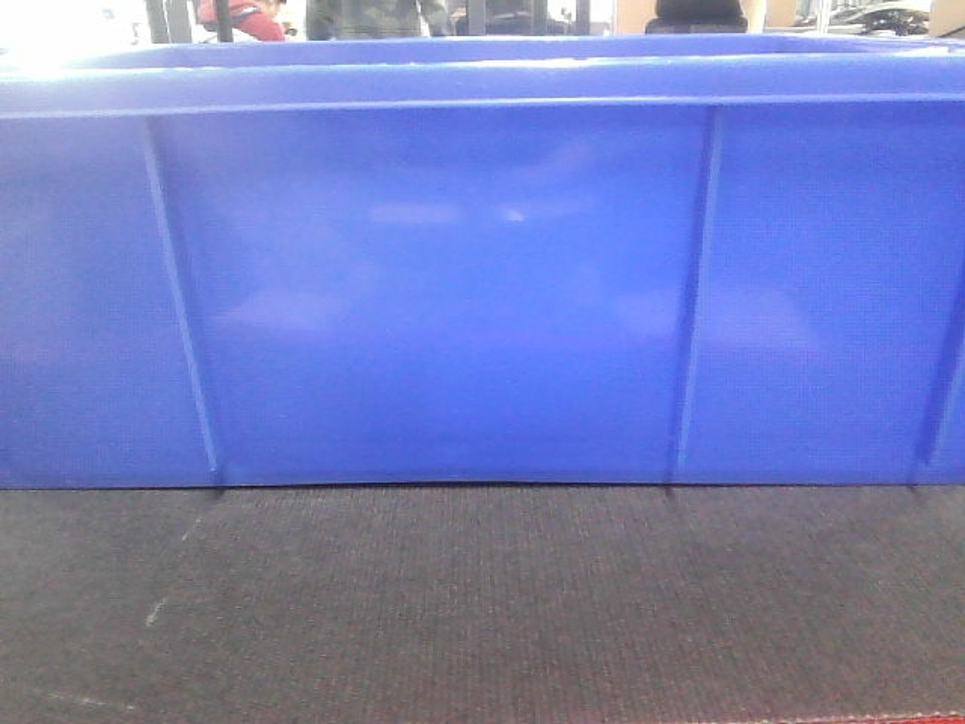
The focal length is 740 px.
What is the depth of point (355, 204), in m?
0.268
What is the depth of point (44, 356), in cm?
30.0
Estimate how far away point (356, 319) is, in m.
0.284
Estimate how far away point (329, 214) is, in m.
0.270
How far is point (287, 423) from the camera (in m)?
0.308
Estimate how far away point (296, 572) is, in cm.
27.7
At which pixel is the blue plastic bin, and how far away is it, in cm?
(597, 260), 27.4 cm
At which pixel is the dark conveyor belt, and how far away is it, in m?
(245, 601), 0.263 m
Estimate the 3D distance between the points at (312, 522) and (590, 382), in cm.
12.7
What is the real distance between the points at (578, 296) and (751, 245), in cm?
6.7
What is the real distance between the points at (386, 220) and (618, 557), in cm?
15.2
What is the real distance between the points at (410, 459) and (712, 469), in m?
0.128
